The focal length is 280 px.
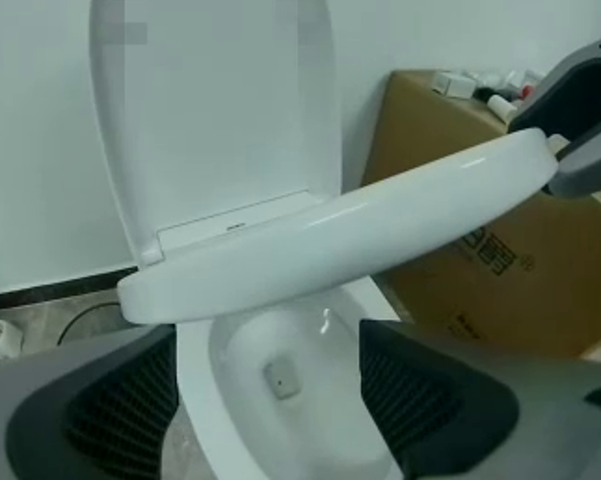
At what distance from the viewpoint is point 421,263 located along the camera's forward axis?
85.2 cm

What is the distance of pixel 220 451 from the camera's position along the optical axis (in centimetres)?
31.3

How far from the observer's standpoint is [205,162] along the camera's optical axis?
17.16 inches

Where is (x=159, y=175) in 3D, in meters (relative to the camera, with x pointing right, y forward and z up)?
(-0.226, 0.406, 0.098)

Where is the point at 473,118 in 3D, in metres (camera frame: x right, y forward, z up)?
(0.401, 0.556, 0.261)

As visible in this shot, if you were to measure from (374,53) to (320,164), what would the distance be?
424 mm

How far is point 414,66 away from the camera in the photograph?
0.742 meters

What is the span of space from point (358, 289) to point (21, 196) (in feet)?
2.777

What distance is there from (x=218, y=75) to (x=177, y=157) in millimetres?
145

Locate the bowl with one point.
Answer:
(291, 458)

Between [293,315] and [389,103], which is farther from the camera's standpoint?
[389,103]

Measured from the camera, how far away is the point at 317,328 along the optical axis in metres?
0.612

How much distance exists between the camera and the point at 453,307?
77.3cm

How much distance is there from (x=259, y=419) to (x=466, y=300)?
587 millimetres

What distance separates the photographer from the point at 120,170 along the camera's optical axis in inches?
14.15

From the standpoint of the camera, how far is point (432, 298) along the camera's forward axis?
2.770ft

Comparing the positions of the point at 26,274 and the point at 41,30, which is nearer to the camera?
the point at 41,30

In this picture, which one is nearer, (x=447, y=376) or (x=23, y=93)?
(x=447, y=376)
